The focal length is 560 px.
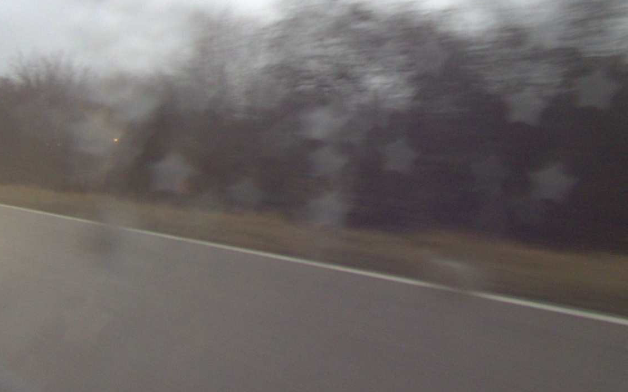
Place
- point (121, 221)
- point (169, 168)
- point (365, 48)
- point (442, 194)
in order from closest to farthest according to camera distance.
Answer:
point (442, 194) < point (121, 221) < point (365, 48) < point (169, 168)

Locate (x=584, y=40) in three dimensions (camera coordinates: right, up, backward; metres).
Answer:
(4.88, 2.70, -9.46)

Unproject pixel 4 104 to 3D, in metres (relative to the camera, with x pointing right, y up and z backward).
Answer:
(-17.13, 5.02, -32.19)

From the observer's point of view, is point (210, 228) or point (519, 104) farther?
point (210, 228)

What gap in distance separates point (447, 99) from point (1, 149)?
29.8 meters

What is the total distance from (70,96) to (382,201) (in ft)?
72.3

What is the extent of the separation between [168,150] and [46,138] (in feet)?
33.1

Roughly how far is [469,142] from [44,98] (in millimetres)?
26518

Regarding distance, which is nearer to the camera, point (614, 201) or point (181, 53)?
point (614, 201)

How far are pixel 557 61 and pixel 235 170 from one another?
913 cm

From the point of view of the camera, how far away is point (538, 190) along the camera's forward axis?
992cm

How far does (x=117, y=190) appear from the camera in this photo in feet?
69.8

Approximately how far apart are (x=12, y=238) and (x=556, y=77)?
10158mm

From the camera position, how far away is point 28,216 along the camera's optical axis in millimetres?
13990

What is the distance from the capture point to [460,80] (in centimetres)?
1245

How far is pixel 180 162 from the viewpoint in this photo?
61.9 feet

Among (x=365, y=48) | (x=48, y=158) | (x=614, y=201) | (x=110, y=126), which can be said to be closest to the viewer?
(x=614, y=201)

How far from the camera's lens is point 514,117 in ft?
32.3

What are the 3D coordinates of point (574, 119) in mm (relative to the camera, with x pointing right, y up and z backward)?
(4440, 1261, -9075)

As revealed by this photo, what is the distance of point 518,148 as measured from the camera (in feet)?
31.5

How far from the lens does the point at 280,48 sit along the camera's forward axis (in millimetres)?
15526

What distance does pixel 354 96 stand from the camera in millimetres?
13462

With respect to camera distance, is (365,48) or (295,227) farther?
(365,48)
